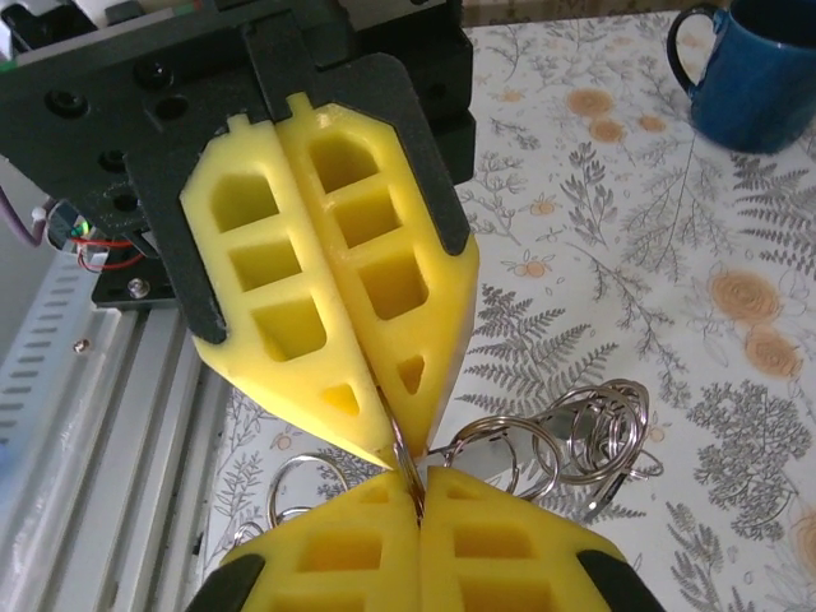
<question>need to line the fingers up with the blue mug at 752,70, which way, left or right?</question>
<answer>Right</answer>
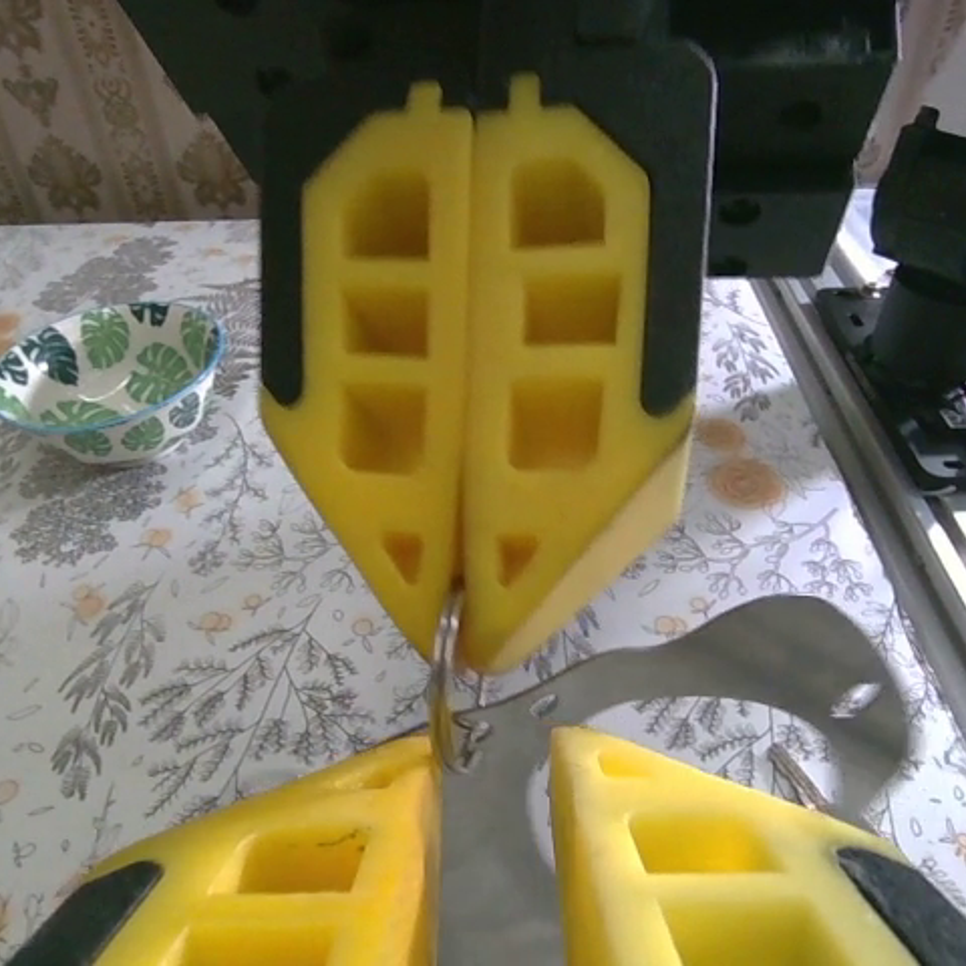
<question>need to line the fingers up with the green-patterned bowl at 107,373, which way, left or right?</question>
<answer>Left</answer>
